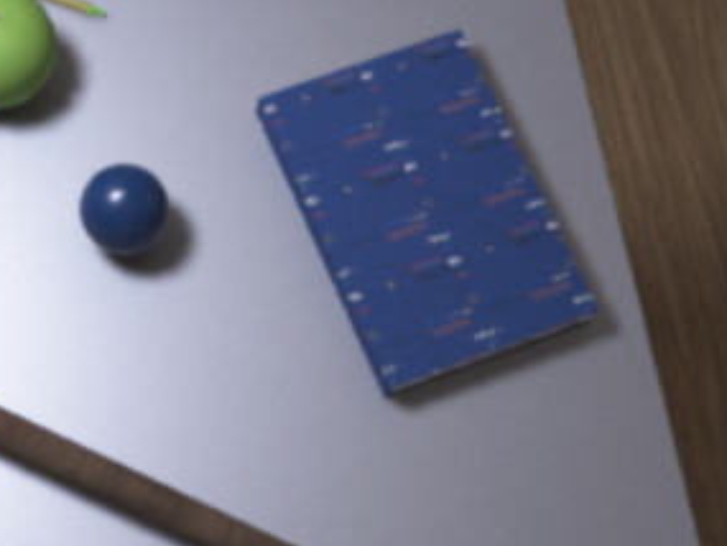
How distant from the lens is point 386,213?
1.383m

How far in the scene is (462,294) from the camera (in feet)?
4.499

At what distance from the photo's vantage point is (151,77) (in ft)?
4.654

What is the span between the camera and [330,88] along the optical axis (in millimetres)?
1408

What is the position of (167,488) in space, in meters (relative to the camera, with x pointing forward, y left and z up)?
(1.301, 0.116, -0.128)

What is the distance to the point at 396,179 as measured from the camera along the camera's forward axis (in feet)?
4.568

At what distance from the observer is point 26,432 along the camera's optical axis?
1.297 meters

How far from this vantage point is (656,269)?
232.6 cm

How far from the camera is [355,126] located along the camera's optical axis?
1.401 metres

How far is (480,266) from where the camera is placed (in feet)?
4.526
